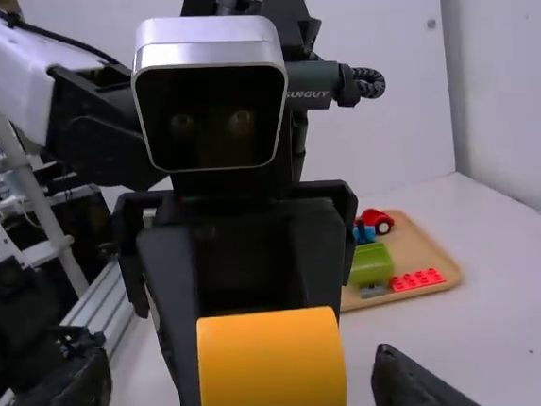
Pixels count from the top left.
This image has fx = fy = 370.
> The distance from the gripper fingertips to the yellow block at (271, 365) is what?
19 mm
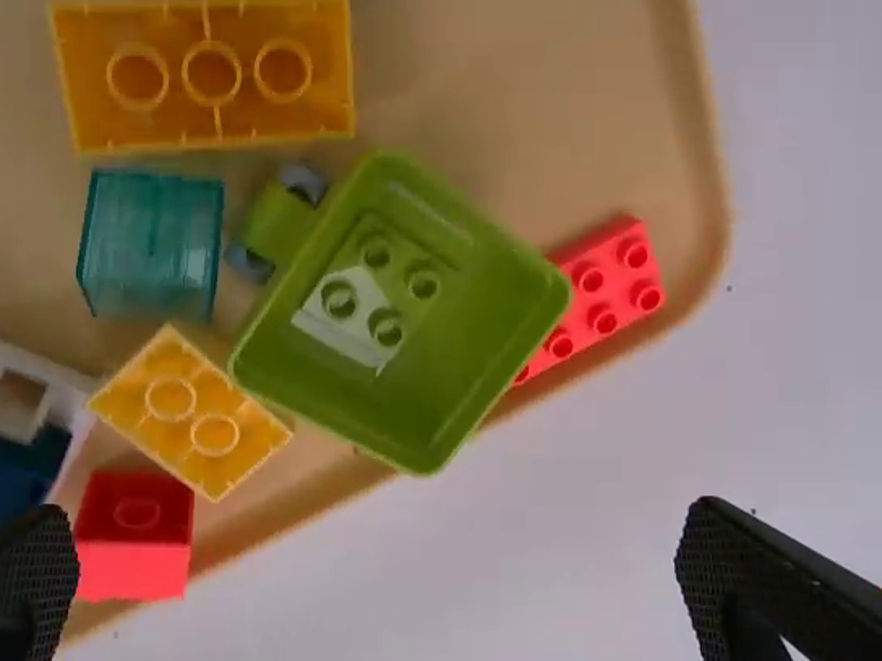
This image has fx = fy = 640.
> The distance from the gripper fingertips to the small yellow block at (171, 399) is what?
96 mm
